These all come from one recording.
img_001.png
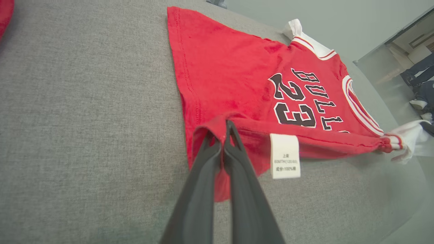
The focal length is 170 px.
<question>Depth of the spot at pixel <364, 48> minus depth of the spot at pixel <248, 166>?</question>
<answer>about 87.7 cm</answer>
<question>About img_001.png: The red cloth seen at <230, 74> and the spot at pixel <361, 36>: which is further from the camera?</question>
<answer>the spot at pixel <361, 36></answer>
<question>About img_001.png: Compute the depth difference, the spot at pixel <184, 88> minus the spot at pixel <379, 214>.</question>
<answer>about -6.8 cm</answer>
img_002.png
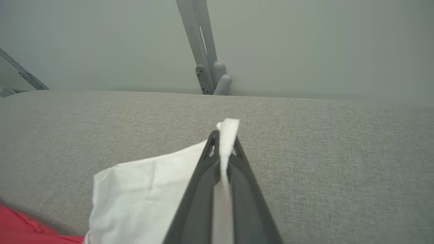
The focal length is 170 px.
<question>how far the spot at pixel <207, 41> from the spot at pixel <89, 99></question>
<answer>about 34.4 cm</answer>
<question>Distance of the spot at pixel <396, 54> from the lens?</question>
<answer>about 38.9 cm</answer>
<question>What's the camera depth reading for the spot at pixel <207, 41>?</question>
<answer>about 49.6 cm</answer>
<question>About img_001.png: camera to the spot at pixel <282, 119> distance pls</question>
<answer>about 23.5 cm</answer>
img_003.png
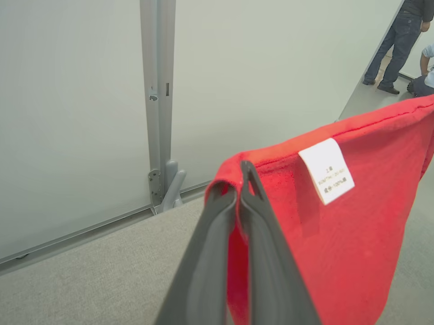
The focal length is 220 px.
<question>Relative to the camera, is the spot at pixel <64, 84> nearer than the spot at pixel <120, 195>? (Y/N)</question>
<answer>Y</answer>
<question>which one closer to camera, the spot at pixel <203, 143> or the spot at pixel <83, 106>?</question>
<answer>the spot at pixel <83, 106></answer>
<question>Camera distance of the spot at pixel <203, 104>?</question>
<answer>about 65.7 cm</answer>
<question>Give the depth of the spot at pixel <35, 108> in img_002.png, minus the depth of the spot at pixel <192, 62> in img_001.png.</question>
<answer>11.6 cm</answer>
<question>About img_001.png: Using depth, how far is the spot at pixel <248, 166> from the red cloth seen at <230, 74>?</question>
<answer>about 18.1 cm</answer>
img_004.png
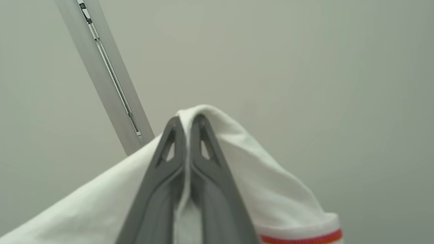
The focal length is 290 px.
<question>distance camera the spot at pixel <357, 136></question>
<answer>about 60.9 cm</answer>
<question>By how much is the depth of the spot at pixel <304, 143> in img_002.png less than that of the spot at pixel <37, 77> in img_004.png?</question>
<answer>38.1 cm</answer>
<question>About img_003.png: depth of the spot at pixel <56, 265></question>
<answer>about 34.2 cm</answer>
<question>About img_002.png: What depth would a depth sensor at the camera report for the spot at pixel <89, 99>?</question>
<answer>about 32.8 cm</answer>
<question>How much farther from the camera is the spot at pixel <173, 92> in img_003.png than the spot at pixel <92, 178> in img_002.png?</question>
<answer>38.1 cm</answer>
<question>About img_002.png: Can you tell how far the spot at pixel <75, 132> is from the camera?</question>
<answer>about 26.0 cm</answer>
